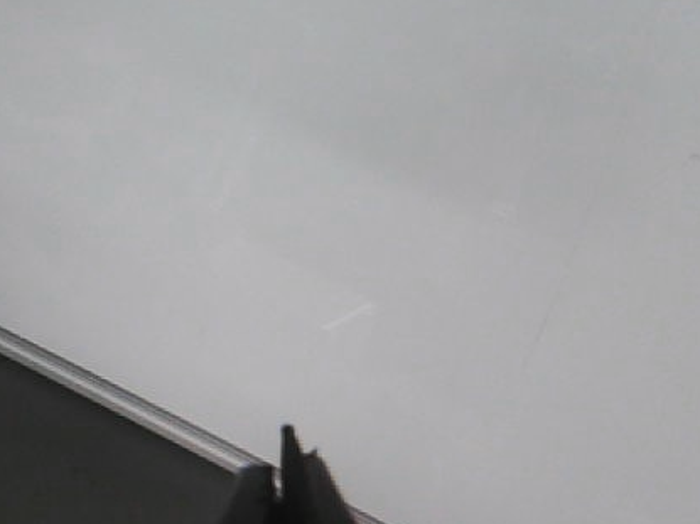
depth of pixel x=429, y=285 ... 393 millimetres.
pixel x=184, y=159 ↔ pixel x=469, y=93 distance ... 140 millimetres.
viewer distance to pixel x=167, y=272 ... 430 millimetres.
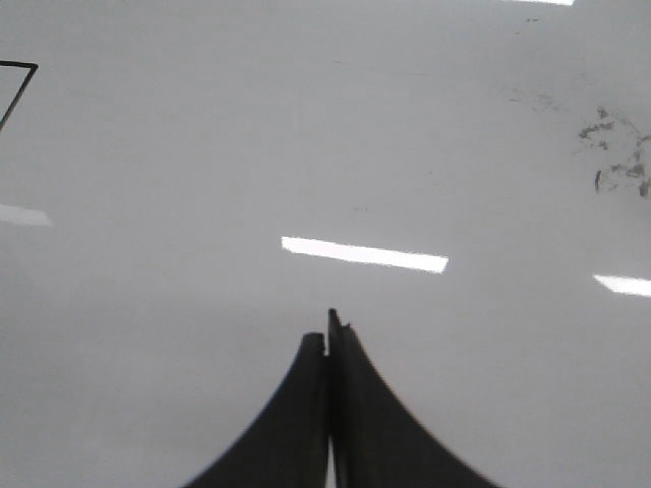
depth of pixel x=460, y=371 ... 322 millimetres.
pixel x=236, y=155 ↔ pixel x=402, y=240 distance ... 125 millimetres.
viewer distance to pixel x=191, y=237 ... 332 millimetres.
